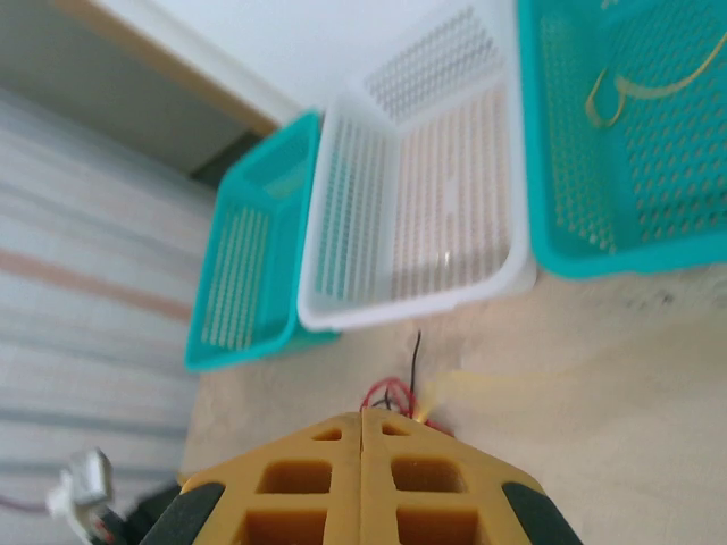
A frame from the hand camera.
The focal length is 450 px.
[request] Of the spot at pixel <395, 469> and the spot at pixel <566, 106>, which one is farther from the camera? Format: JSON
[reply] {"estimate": "spot at pixel <566, 106>"}
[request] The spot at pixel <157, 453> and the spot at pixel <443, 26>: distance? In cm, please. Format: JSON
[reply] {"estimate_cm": 82.5}
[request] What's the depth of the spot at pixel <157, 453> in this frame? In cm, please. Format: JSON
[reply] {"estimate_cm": 80.9}
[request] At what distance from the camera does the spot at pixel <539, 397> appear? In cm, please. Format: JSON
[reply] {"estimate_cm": 38.1}
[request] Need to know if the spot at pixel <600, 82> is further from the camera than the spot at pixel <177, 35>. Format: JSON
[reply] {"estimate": false}
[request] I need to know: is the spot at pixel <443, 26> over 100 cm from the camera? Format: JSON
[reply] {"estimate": false}
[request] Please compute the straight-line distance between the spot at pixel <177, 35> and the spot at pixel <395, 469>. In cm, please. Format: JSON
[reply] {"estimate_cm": 78.3}
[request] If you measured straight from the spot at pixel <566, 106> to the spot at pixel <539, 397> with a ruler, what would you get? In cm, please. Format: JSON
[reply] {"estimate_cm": 25.3}
